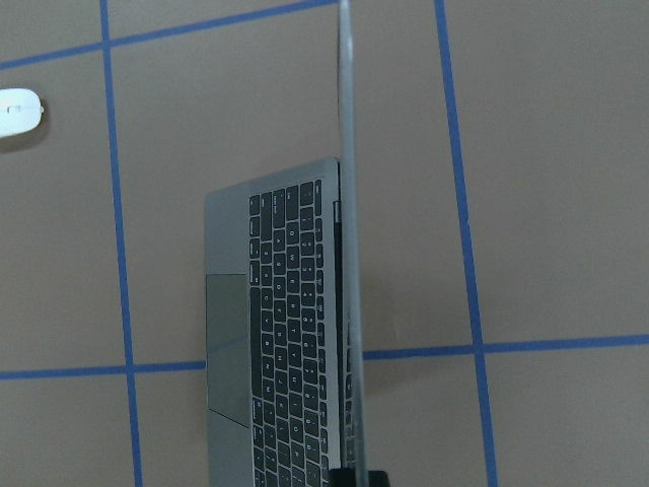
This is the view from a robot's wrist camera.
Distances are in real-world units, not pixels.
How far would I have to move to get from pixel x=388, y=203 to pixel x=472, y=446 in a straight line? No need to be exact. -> 26 centimetres
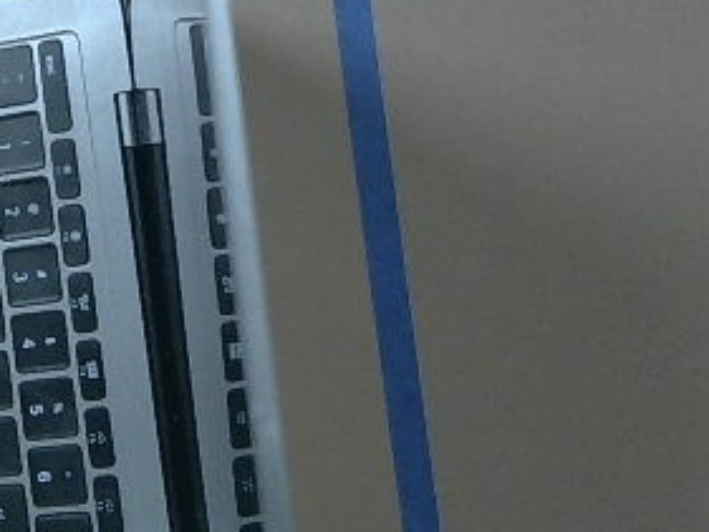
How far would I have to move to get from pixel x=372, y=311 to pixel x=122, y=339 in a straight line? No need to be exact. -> 7 centimetres
